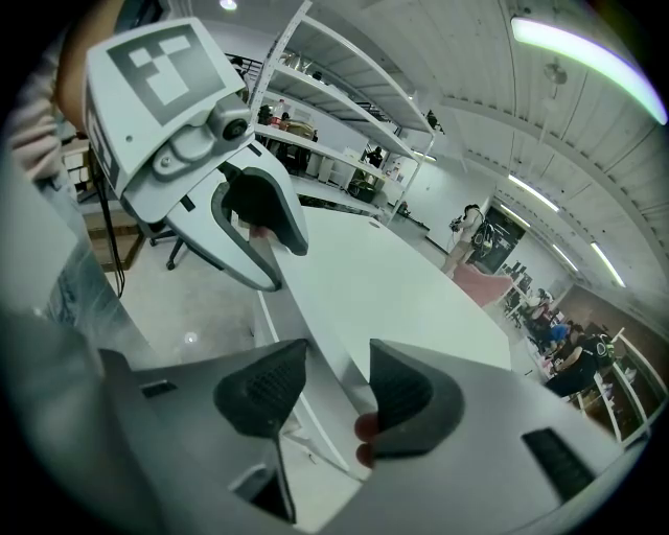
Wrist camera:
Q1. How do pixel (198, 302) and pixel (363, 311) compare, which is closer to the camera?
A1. pixel (363, 311)

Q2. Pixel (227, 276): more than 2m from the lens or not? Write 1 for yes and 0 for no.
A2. 0

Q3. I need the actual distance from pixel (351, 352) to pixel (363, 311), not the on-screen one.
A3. around 0.080m

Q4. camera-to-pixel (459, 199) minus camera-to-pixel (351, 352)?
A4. around 4.049m

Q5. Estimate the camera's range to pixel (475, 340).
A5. around 0.297m

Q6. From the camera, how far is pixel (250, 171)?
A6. around 0.104m

